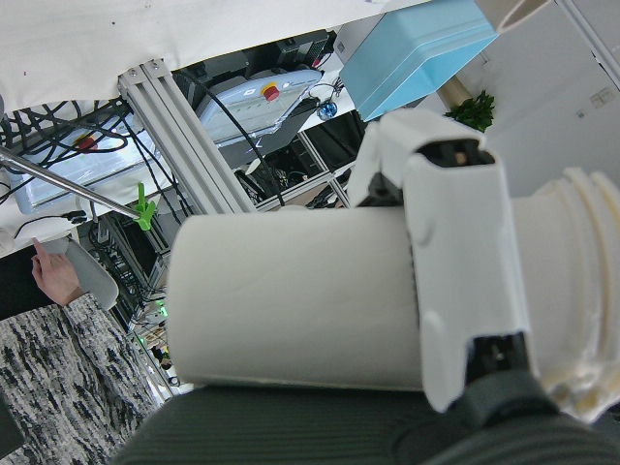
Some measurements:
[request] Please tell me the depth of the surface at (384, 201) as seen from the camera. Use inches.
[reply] 4.6
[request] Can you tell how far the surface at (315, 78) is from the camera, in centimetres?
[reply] 88.4
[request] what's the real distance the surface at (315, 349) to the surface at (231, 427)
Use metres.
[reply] 0.025
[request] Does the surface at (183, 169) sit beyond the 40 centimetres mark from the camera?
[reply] Yes.
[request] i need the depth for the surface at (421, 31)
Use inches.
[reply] 31.8
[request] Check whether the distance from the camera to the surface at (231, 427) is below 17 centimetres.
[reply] Yes.
